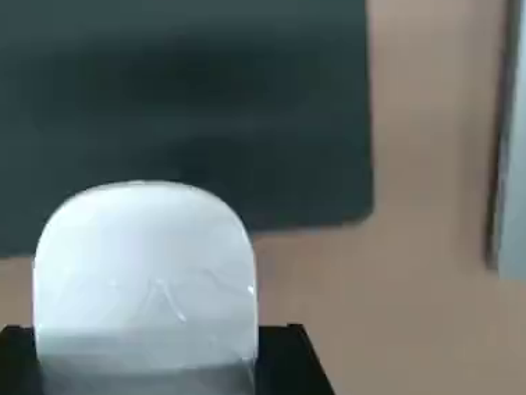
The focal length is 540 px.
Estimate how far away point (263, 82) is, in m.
0.23
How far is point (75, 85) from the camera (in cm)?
23.7
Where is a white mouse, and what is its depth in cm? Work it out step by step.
Position in the image: (145, 299)
Opposite edges: (36, 342), (256, 342)
Size in the image = 256 - 36 = 220 px
Physical size ≈ 5.3 cm
Depth = focal length × physical size / size in the image = 540 × 5.3 / 220 = 13.0 cm
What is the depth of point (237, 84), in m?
0.23
